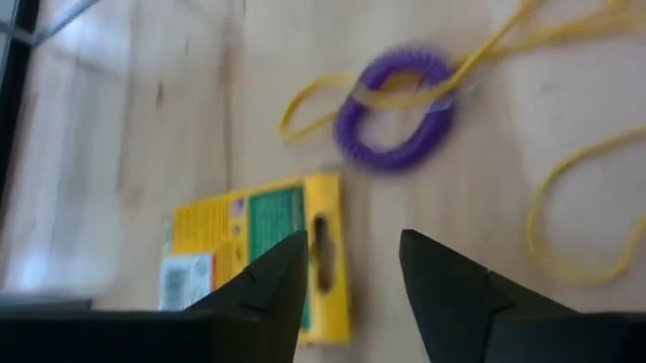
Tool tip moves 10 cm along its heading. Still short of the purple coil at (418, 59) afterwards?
No.
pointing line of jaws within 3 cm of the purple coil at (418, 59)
No.
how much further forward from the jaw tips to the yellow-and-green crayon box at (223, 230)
4.7 cm.
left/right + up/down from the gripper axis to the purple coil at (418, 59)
Right: 2.7 cm and up: 5.8 cm.
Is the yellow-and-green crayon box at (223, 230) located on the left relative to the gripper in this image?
Yes.
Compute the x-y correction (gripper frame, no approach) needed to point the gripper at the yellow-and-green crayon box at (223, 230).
Left: 6.0 cm and down: 2.0 cm.
